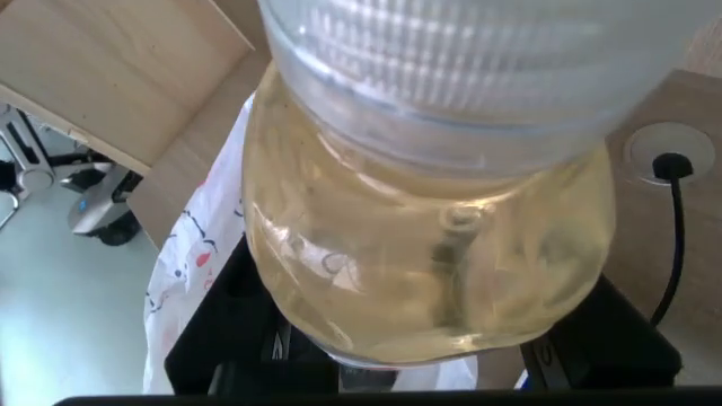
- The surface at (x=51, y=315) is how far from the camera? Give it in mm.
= 1560
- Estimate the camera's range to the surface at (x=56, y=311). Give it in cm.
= 155.6
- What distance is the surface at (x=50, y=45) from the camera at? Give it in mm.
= 472
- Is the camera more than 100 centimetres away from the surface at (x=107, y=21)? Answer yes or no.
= No.
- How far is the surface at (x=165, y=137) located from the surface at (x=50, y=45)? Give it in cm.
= 18.7
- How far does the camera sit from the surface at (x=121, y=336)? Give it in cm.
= 135.3
